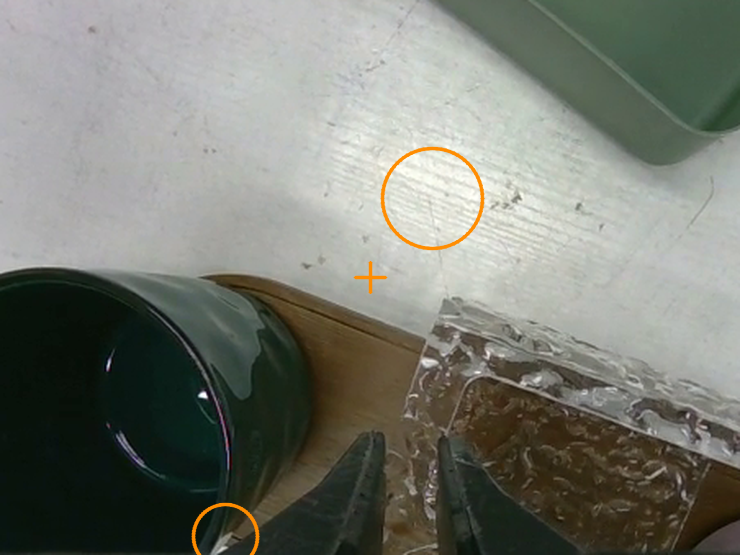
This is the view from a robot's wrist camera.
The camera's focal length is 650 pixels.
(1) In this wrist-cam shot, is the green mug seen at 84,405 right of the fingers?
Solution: nope
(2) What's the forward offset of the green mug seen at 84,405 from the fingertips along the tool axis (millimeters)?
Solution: Roughly 51 millimeters.
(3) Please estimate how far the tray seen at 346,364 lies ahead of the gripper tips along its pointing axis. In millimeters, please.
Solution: About 69 millimeters along the axis.
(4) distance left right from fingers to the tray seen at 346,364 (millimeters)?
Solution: 24 millimeters left or so.
